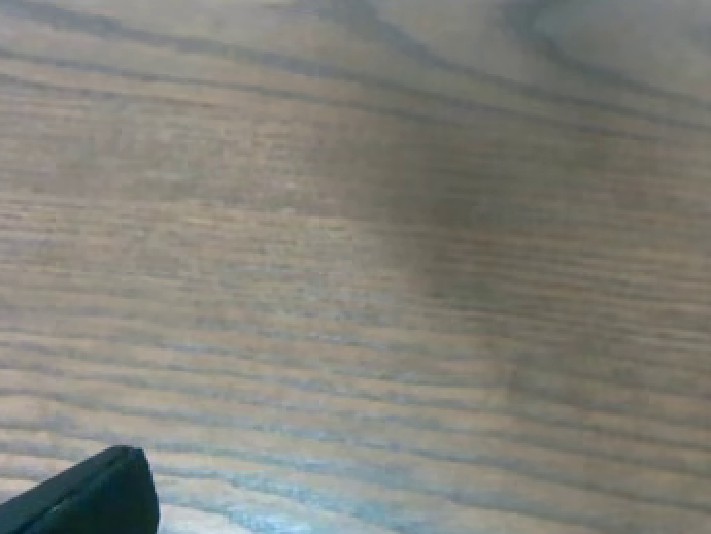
- Work out which of point [9, 102] and point [679, 419] is closer to the camera.
= point [679, 419]
- How far away from the viewer does point [524, 23] sit (centimeters)? Roughly is fine.
= 32
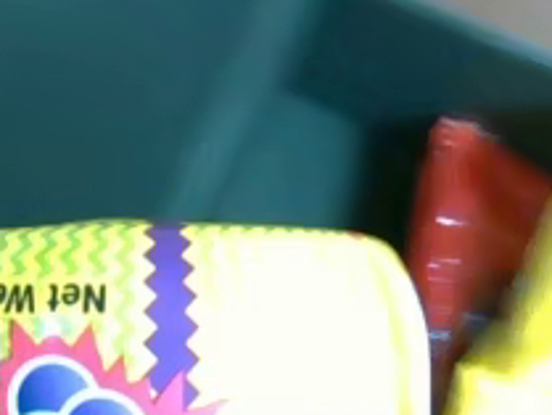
- Work out which of point [363, 54] and point [254, 310] is closer to the camera.
= point [254, 310]
- How far away from the viewer does point [526, 70] sit (centimeters)? Roughly is fine.
= 20
